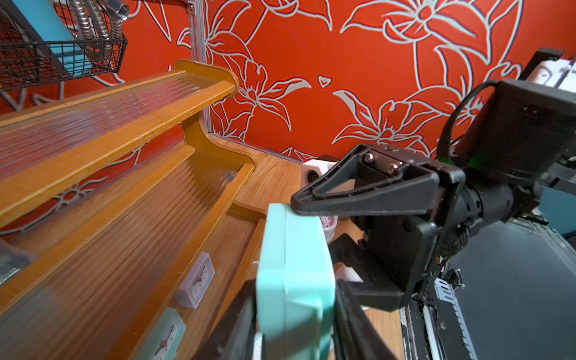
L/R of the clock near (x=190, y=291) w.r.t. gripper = left
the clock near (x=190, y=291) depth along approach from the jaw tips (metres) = 0.130
